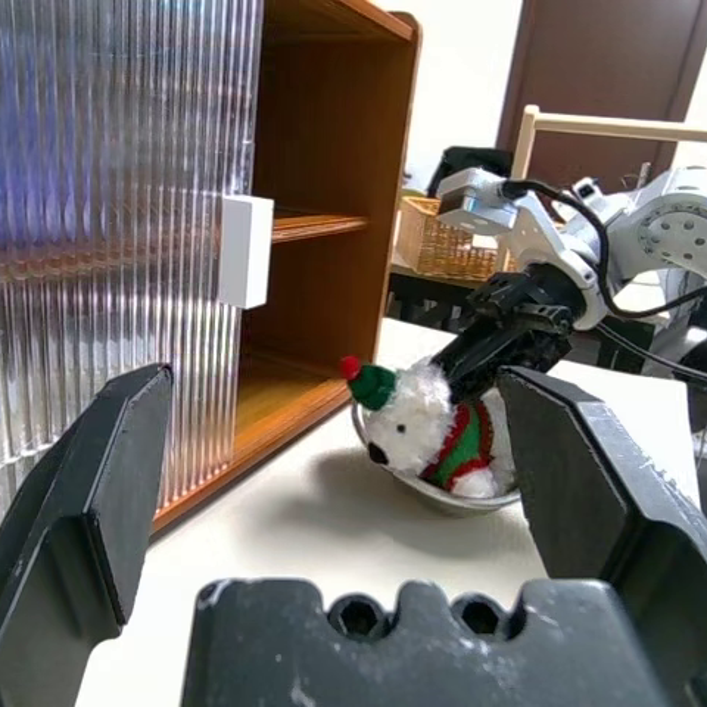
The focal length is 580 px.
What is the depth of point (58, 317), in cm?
23.1
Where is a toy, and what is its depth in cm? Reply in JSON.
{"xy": [448, 442], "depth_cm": 38.6}
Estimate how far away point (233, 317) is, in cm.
33.5
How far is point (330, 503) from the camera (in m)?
0.397
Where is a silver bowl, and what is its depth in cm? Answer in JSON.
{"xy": [461, 507], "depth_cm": 38.0}
